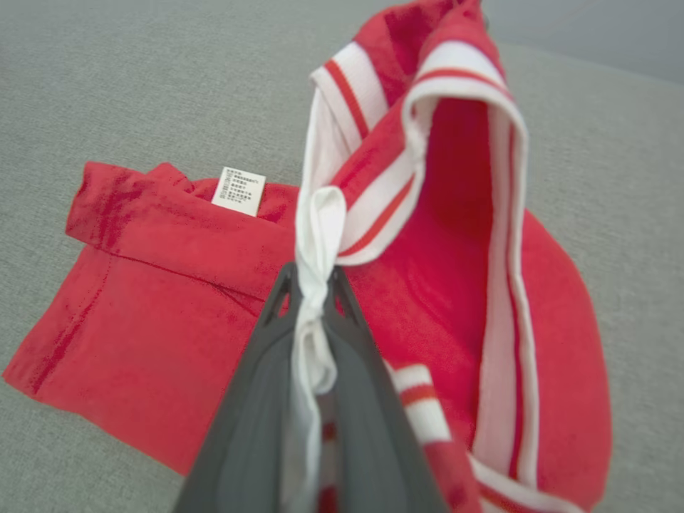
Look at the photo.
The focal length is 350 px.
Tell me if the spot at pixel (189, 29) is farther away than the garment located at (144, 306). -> Yes
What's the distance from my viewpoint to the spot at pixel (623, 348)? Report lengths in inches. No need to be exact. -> 7 inches, roughly.
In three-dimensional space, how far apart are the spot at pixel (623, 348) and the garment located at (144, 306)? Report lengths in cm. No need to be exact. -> approx 25 centimetres
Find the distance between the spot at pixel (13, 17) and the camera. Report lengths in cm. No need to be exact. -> I'd say 32 centimetres.
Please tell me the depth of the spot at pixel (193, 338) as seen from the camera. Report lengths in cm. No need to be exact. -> The spot at pixel (193, 338) sits about 17 centimetres away.
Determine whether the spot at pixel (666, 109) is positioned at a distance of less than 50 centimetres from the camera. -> Yes
